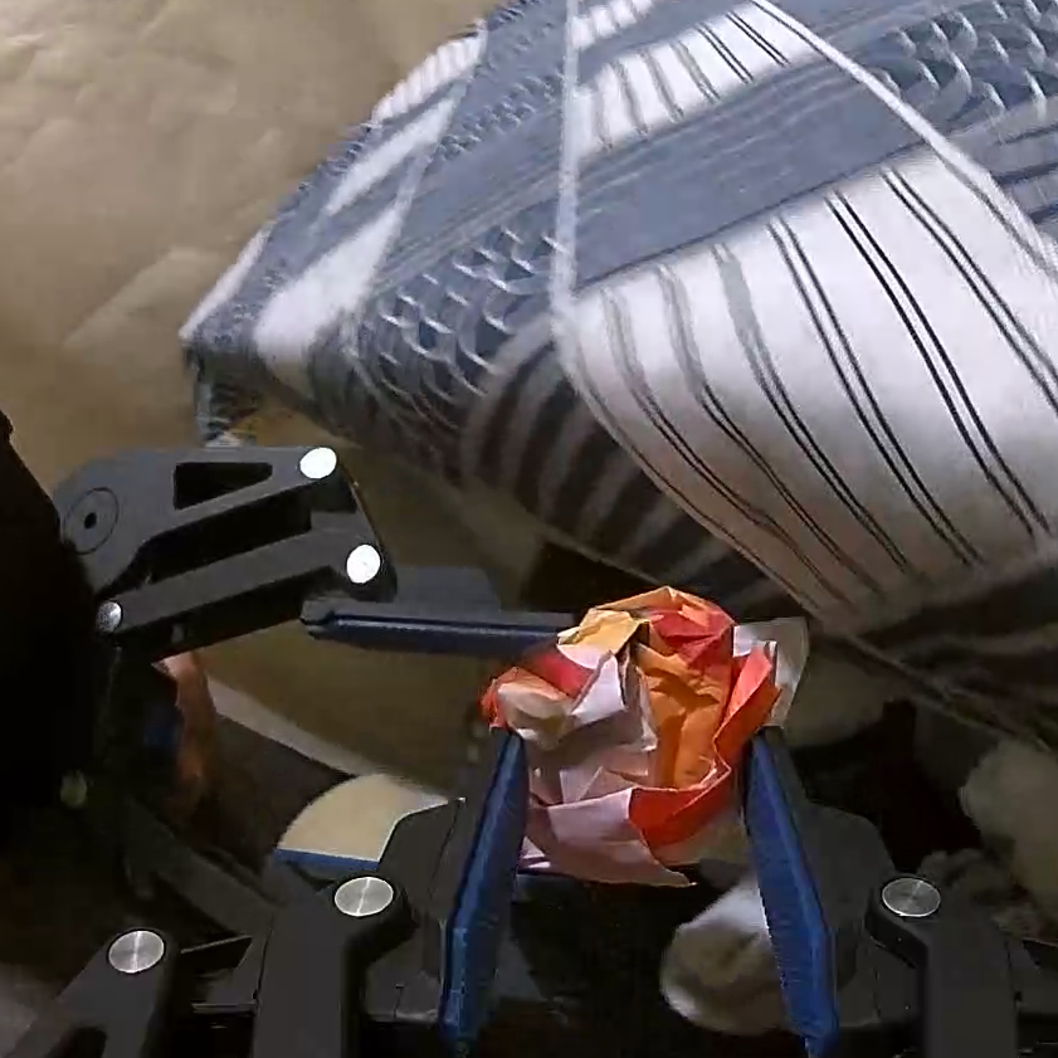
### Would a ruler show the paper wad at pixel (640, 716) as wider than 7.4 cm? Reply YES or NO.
NO

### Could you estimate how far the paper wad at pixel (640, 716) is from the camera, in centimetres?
It's about 11.8 cm away.

